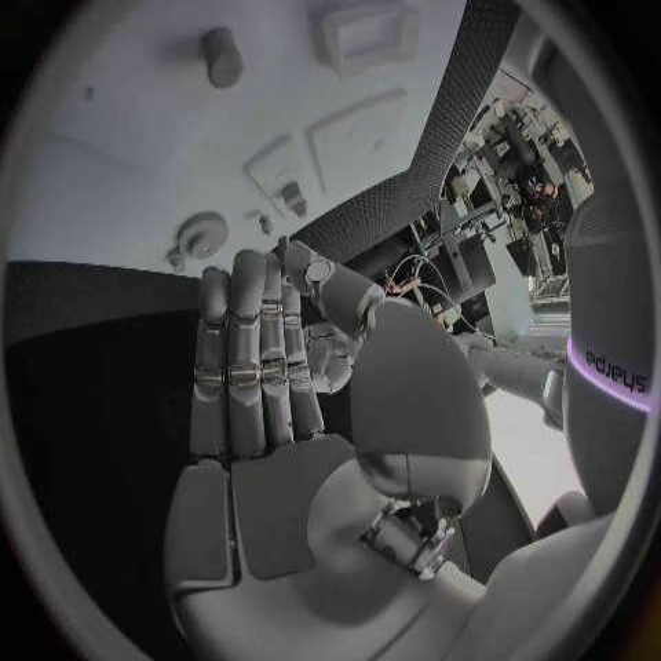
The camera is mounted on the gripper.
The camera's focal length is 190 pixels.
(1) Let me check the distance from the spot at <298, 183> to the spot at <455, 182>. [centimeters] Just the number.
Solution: 146.3
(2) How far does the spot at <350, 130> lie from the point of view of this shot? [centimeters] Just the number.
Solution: 15.4
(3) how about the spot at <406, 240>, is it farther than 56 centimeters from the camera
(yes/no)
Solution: yes
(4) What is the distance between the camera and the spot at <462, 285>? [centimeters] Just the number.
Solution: 107.2
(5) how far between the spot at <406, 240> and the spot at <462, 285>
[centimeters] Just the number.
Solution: 48.4
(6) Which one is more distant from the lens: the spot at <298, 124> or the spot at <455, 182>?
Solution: spot at <455, 182>
